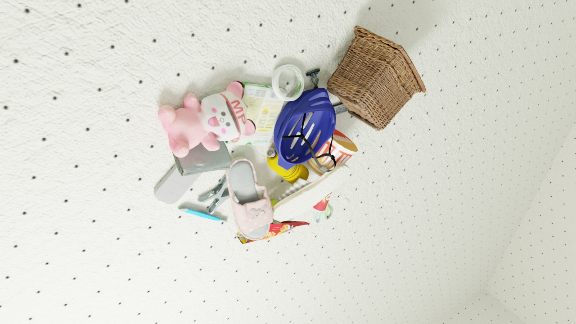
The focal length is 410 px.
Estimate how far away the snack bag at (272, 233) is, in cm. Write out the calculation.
Edges: (240, 242), (304, 221)
True size ≈ 21.5 cm
Size in the image = √((304 − 240)² + (242 − 221)²) = 67 px
Depth = focal length × true size / size in the image = 410 × 21.5 / 67 = 131.6 cm
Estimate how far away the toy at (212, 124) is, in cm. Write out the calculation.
Edges: (164, 131), (246, 107)
True size ≈ 20.1 cm
Size in the image = √((246 − 164)² + (131 − 107)²) = 85 px
Depth = focal length × true size / size in the image = 410 × 20.1 / 85 = 97.0 cm
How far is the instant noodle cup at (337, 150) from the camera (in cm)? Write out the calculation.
Edges: (348, 137), (316, 173)
True size ≈ 14.7 cm
Size in the image = √((348 − 316)² + (173 − 137)²) = 48 px
Depth = focal length × true size / size in the image = 410 × 14.7 / 48 = 125.6 cm
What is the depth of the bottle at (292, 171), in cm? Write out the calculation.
Edges: (266, 153), (307, 179)
True size ≈ 14.0 cm
Size in the image = √((307 − 266)² + (179 − 153)²) = 49 px
Depth = focal length × true size / size in the image = 410 × 14.0 / 49 = 117.1 cm
